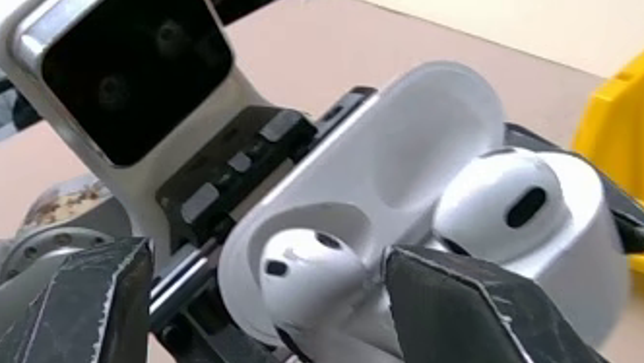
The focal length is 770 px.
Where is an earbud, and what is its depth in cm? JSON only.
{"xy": [501, 208], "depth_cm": 11.2}
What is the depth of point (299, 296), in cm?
11.8
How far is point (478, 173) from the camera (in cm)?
11.4
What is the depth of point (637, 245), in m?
0.116
